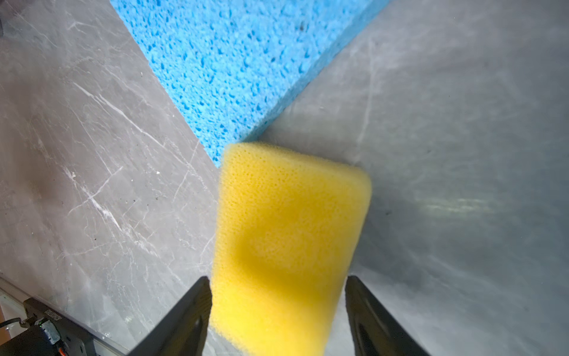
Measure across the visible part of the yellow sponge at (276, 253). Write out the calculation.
True size ≈ 6.8 cm
Edge pixels: (216, 238), (346, 272)
Size in the image = sqrt((346 - 216)^2 + (272 - 238)^2) = 134 px
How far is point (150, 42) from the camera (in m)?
0.119
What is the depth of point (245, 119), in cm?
10.3
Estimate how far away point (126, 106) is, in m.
0.162
